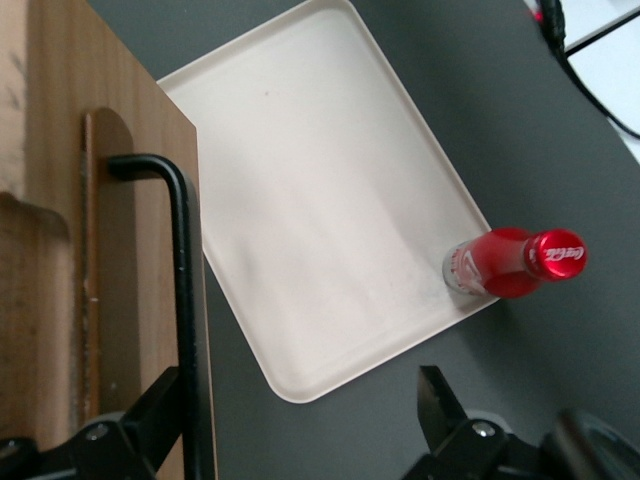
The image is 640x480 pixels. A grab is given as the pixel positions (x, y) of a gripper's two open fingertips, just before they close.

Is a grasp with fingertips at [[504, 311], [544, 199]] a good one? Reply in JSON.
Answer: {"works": true}

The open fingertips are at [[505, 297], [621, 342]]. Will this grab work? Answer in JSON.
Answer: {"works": false, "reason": "misses"}

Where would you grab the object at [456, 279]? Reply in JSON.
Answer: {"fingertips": [[522, 212], [539, 307]]}

